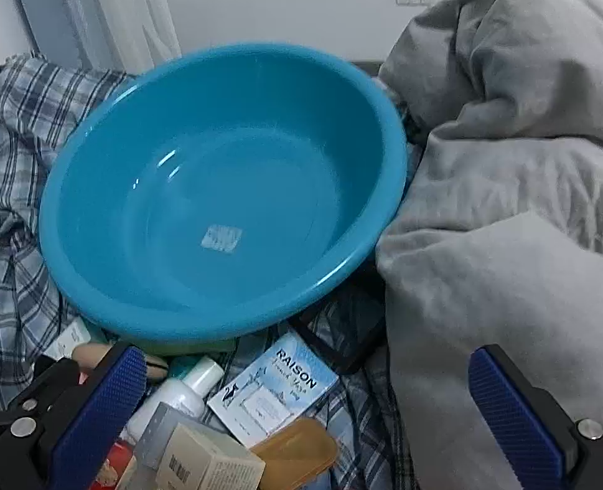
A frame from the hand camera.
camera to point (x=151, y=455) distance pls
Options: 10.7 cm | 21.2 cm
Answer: 21.2 cm
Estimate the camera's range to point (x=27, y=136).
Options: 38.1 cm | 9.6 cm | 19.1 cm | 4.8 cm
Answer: 38.1 cm
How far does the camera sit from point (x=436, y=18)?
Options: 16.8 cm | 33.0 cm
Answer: 33.0 cm
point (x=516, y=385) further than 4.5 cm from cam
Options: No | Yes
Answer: Yes
